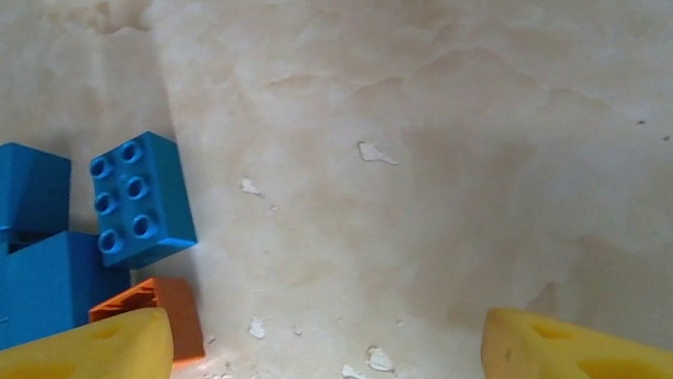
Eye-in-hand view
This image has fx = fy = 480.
[request] Which way, right or left, is the wrong direction to pan the camera to centre the blue lego at [142, 202]?
Options: left | right
[reply] right
[request] After mirroring the image left-to-right, is the blue lego at [142, 202] on the left or right side?
Options: left | right
[reply] right
